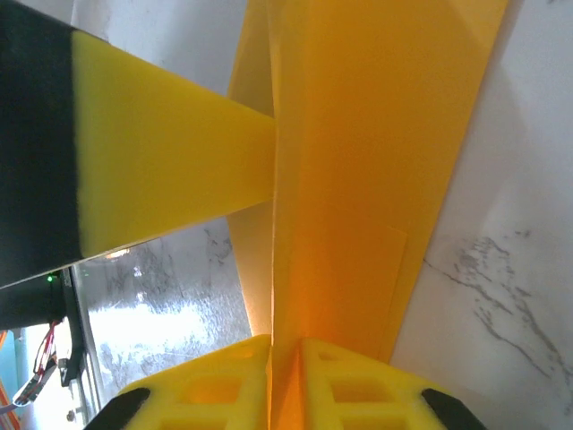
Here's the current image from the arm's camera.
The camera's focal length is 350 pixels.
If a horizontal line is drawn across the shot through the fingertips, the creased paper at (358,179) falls above it.
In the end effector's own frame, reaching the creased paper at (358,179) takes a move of 0.7 in to the right, 1.7 in up and 0.6 in forward.
